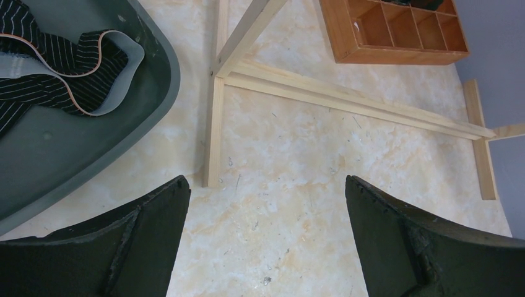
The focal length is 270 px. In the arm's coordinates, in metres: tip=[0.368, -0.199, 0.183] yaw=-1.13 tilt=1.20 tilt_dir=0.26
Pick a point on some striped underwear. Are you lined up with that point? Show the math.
Striped underwear: at (59, 74)
Spot straight below the gripper: (202, 205)
Error right in the image ≈ -0.136 m
Error up in the image ≈ 0.095 m
Image right, in the arm's axes = (cos(yaw), sin(yaw)) = (cos(-1.13), sin(-1.13)) = (0.427, -0.904)
Image up, in the arm's axes = (-sin(yaw), cos(yaw)) = (0.904, 0.427)
Move = error right * image right + error up * image up = -0.136 * (0.427, -0.904) + 0.095 * (0.904, 0.427) = (0.028, 0.164) m
New position = tip + move = (0.368, -0.199) + (0.028, 0.164) = (0.396, -0.035) m
Distance to move = sqrt(0.028^2 + 0.164^2) = 0.166 m
Lined up (within 0.02 m)? 0.166 >= 0.02, so no
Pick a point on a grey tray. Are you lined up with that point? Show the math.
Grey tray: at (59, 148)
Spot straight below the gripper: (202, 205)
Error right in the image ≈ -0.137 m
Error up in the image ≈ 0.045 m
Image right, in the arm's axes = (cos(yaw), sin(yaw)) = (cos(-1.13), sin(-1.13)) = (0.427, -0.904)
Image up, in the arm's axes = (-sin(yaw), cos(yaw)) = (0.904, 0.427)
Move = error right * image right + error up * image up = -0.137 * (0.427, -0.904) + 0.045 * (0.904, 0.427) = (-0.018, 0.143) m
New position = tip + move = (0.368, -0.199) + (-0.018, 0.143) = (0.350, -0.056) m
Distance to move = sqrt((-0.018)^2 + 0.143^2) = 0.144 m
Lined up (within 0.02 m)? 0.144 >= 0.02, so no
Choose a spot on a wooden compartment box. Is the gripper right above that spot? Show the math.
Wooden compartment box: at (381, 32)
Spot straight below the gripper: (202, 205)
Error right in the image ≈ 0.272 m
Error up in the image ≈ 0.293 m
Image right, in the arm's axes = (cos(yaw), sin(yaw)) = (cos(-1.13), sin(-1.13)) = (0.427, -0.904)
Image up, in the arm's axes = (-sin(yaw), cos(yaw)) = (0.904, 0.427)
Move = error right * image right + error up * image up = 0.272 * (0.427, -0.904) + 0.293 * (0.904, 0.427) = (0.381, -0.121) m
New position = tip + move = (0.368, -0.199) + (0.381, -0.121) = (0.749, -0.320) m
Distance to move = sqrt(0.381^2 + (-0.121)^2) = 0.400 m
Lined up (within 0.02 m)? 0.400 >= 0.02, so no
